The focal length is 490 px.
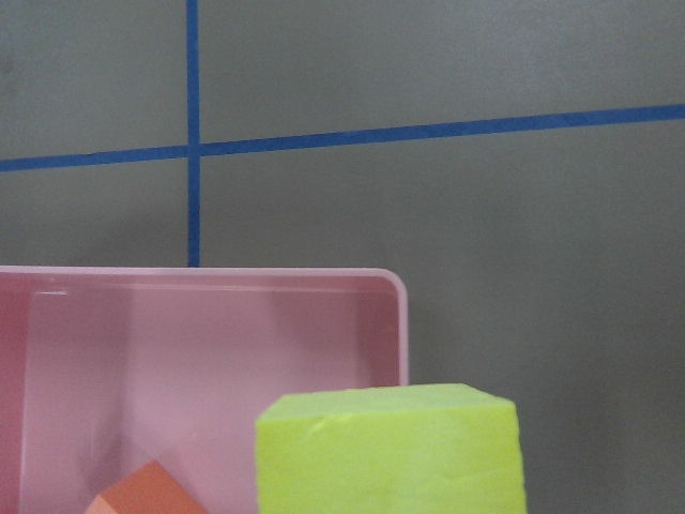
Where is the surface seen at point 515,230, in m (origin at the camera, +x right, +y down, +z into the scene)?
(0.119, -0.017, 0.341)

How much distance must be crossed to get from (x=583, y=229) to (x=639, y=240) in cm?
3.6

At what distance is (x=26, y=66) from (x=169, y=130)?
0.483 feet

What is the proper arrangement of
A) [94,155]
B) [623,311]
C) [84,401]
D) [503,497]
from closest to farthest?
[503,497]
[623,311]
[84,401]
[94,155]

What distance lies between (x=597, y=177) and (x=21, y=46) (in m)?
0.47

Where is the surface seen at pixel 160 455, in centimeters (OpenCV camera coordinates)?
(-13.4, 14.7, 36.1)

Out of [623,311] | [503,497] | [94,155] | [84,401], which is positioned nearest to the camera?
[503,497]

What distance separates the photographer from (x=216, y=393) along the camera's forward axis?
14.13 inches

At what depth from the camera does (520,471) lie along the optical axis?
0.382 feet

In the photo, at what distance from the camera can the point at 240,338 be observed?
0.36 m

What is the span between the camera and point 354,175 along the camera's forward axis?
36.3 centimetres

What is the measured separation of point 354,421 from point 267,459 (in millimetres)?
23

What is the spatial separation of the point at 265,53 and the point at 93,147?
159 mm

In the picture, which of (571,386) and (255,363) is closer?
(571,386)

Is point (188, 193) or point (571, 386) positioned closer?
point (571, 386)

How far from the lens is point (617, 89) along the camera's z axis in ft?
1.11

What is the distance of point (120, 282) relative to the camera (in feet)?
1.18

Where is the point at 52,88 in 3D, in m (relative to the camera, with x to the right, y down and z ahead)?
(-0.241, -0.139, 0.410)

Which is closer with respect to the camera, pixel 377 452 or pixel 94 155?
pixel 377 452

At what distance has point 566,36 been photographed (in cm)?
34.8

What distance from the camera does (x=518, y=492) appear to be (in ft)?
0.38

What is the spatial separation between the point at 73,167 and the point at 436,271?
301 millimetres

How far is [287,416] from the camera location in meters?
0.12
